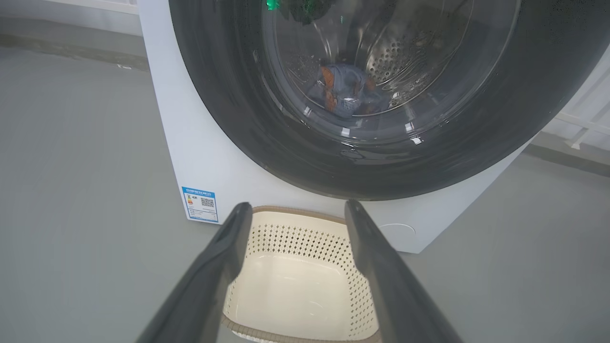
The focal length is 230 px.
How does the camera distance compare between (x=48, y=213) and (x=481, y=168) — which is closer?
(x=481, y=168)

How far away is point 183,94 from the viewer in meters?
0.31

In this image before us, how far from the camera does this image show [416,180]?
1.136 ft

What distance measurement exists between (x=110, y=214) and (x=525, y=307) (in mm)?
963

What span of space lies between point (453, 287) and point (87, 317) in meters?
0.71

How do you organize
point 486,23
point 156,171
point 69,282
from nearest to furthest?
point 486,23
point 69,282
point 156,171

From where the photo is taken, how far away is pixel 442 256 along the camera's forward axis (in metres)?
0.59

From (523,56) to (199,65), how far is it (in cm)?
36.4

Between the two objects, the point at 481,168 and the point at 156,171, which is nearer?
the point at 481,168

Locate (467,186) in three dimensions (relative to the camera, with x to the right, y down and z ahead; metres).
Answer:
(0.286, 0.040, 0.409)

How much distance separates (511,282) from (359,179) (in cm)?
55.9

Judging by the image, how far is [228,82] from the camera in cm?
27.2

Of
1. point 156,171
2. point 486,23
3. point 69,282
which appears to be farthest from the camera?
point 156,171

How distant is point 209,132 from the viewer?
1.145ft

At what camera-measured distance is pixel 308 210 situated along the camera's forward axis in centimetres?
45.4

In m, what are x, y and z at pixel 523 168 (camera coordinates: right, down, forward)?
(1.021, 0.018, 1.062)

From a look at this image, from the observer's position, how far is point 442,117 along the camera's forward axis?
1.109 feet

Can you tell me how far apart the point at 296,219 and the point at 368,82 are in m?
0.28

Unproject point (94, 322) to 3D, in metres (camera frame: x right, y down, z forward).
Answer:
(-0.333, 0.248, 0.343)

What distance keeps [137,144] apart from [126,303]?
431 millimetres

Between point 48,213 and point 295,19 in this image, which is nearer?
point 295,19

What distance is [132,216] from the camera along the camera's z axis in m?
0.49

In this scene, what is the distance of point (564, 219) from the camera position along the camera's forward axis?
0.82 metres
